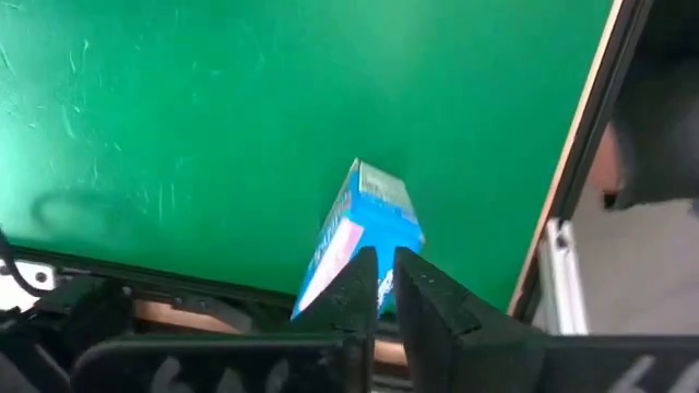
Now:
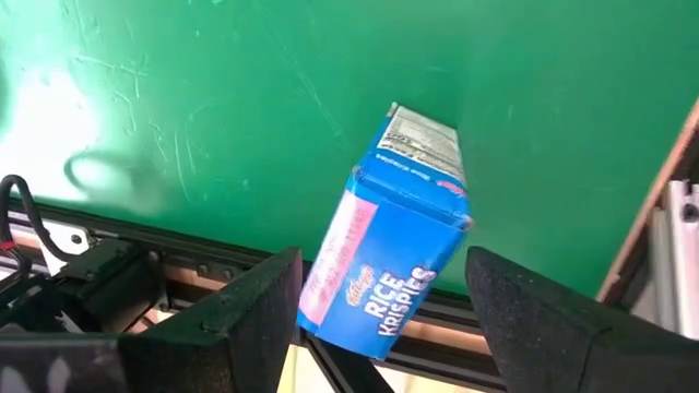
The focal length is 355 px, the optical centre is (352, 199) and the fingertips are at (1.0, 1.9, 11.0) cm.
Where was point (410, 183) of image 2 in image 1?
[387, 216]
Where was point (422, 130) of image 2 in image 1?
[382, 180]
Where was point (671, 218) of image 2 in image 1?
[550, 247]
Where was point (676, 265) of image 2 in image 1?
[554, 281]
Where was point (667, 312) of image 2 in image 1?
[551, 318]
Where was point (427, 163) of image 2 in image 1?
[392, 201]
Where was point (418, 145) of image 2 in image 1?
[383, 190]
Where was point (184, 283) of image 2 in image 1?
[151, 317]
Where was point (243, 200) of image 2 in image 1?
[218, 238]
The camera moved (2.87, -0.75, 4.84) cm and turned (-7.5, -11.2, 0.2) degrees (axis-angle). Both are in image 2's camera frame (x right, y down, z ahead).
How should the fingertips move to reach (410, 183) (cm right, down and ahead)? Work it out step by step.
Match in image 1: (387, 216)
Lens distortion: small
Corrected for the turn = (387, 216) rotated by (7.5, 11.2, -0.2) degrees = (460, 169)
Shift in x = 460 - 410 = 50 px
Pixels from centre = 460 - 352 = 108 px
Depth = (focal length * move right - pixels from centre * move ahead) / shift = (355 * 2.87 - 108 * 4.84) / 50 = (1018.85 - 522.72) / 50 = 496.13 / 50 = 9.9 cm
Right of the camera = (x - centre x) * depth / focal length = (410 - 352) * 9.9 / 355 = 1.6 cm
Down from the camera = (y - centre y) * depth / focal length = (183 - 199) * 9.9 / 355 = -0.4 cm
From the fingertips = (right, down, depth) - fingertips = (1.6, -0.4, 9.9) - (1.0, 1.9, 11.0) = (0.6, -2.3, -1.1) cm
Between the fingers? no
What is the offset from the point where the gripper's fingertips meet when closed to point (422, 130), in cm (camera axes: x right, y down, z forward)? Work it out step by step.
Match in image 1: (382, 180)
Lens distortion: small
Corrected for the turn = (382, 180) rotated by (7.5, 11.2, -0.2) degrees = (455, 131)
Shift in x = 455 - 422 = 33 px
Pixels from centre = 455 - 352 = 103 px
Depth = (focal length * move right - pixels from centre * move ahead) / shift = (355 * 2.87 - 103 * 4.84) / 33 = (1018.85 - 498.52) / 33 = 520.33 / 33 = 15.8 cm
Right of the camera = (x - centre x) * depth / focal length = (422 - 352) * 15.8 / 355 = 3.1 cm
Down from the camera = (y - centre y) * depth / focal length = (130 - 199) * 15.8 / 355 = -3.1 cm
From the fingertips = (right, down, depth) - fingertips = (3.1, -3.1, 15.8) - (1.0, 1.9, 11.0) = (2.1, -5.0, 4.8) cm
Between the fingers? no
